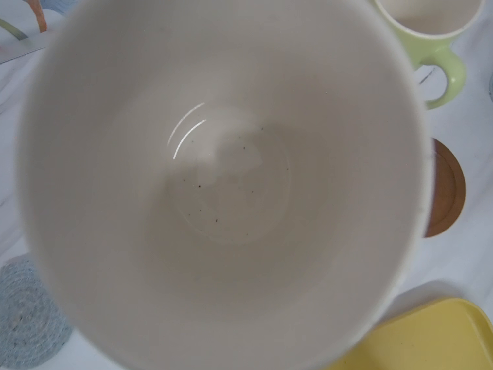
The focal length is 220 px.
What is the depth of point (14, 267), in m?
0.241
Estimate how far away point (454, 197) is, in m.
0.237
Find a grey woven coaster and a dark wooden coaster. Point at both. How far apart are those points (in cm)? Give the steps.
Grey woven coaster: at (24, 329), depth ≈ 23.3 cm
Dark wooden coaster: at (449, 197), depth ≈ 23.7 cm
Difference in the image plane ≈ 47.2 cm
Depth difference = 23.7 − 23.3 = 0.4 cm
Straight-line distance = √(difference in the image plane² + depth difference²) = √(47.2² + 0.4²) = 47.2 cm
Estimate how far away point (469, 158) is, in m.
0.252
